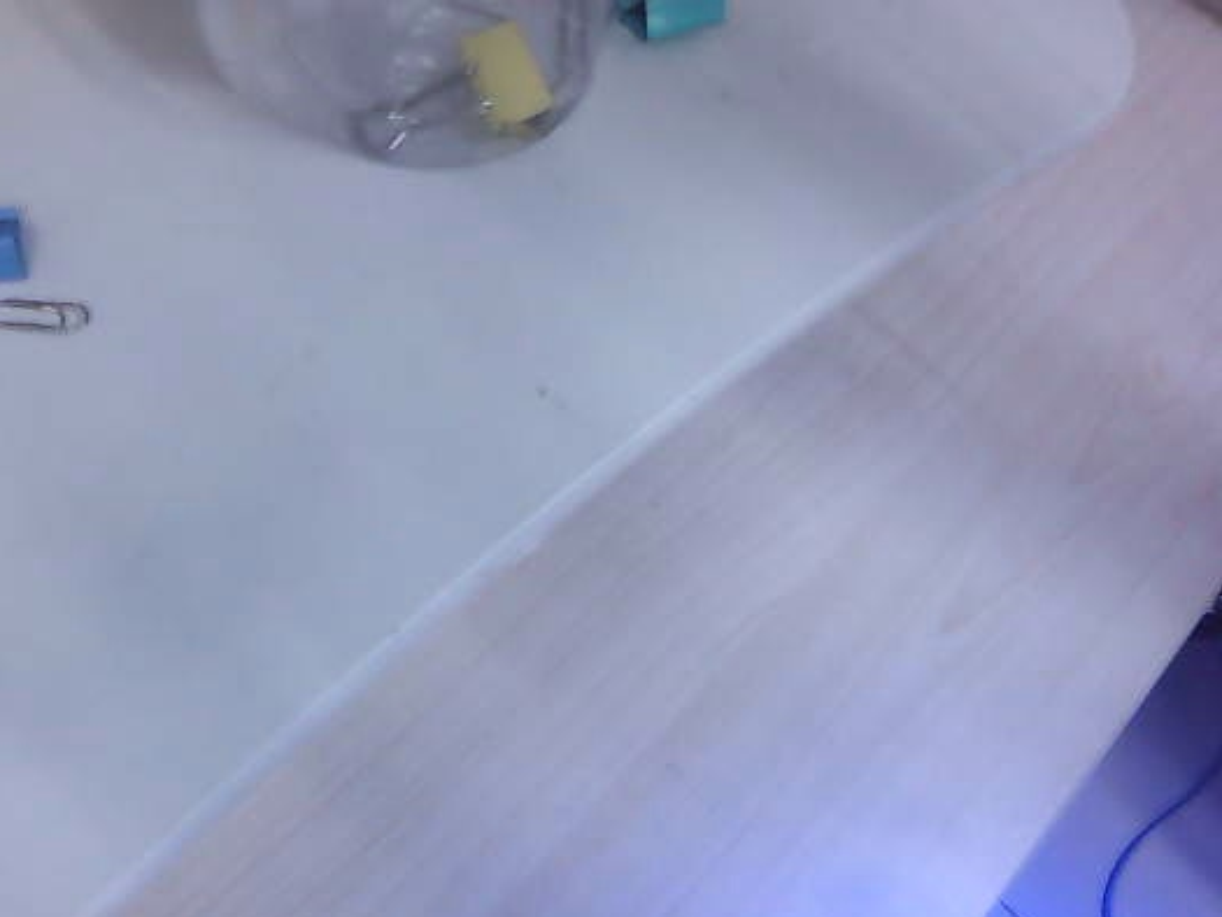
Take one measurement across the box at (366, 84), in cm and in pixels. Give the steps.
True size ≈ 9.6 cm
Edge pixels: (229, 84), (590, 84)
Apparent size = 590 − 229 = 361 px
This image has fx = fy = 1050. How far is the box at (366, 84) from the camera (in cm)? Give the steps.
Depth = focal length × true size ÷ apparent size = 1050 × 9.6 ÷ 361 = 27.9 cm
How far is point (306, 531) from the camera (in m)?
0.23
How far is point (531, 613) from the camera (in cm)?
29.7
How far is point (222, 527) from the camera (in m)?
0.23
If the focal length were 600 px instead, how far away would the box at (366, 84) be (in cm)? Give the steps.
Depth = focal length × true size ÷ apparent size = 600 × 9.6 ÷ 361 = 16.0 cm
